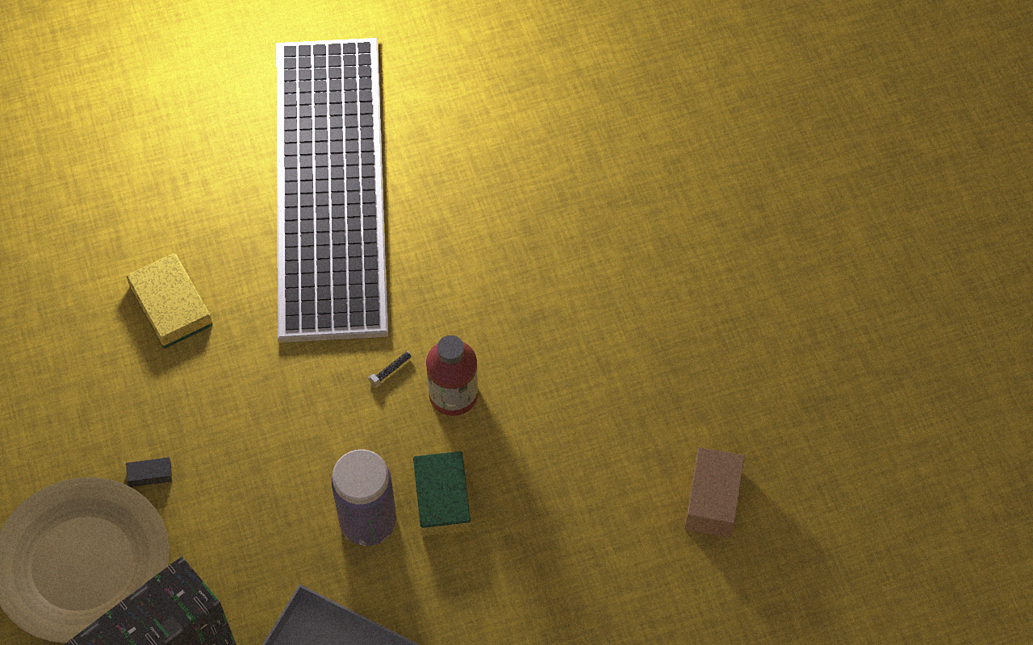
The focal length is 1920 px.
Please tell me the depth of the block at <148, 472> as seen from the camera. around 218 centimeters
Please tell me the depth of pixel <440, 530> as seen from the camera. around 215 centimeters
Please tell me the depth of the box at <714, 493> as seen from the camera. around 214 centimeters
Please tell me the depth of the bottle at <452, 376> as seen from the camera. around 216 centimeters
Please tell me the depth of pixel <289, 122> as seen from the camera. around 241 centimeters
